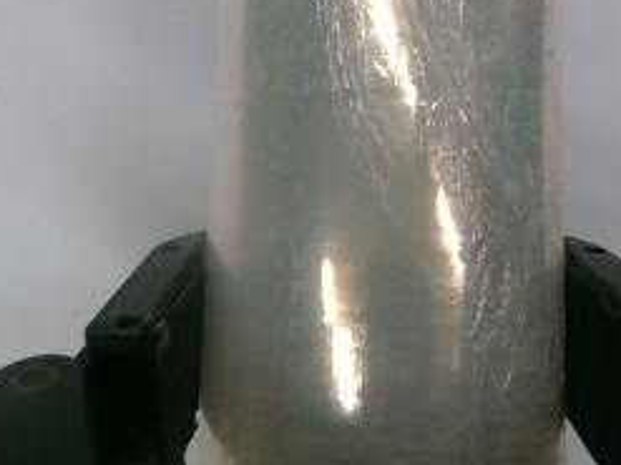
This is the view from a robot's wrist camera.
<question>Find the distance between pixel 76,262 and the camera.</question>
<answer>Pixel 76,262 sits 145 millimetres from the camera.</answer>
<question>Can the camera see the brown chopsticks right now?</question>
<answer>no</answer>
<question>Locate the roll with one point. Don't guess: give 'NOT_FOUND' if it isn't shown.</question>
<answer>385,197</answer>
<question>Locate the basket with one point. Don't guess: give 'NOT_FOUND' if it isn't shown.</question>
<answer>NOT_FOUND</answer>
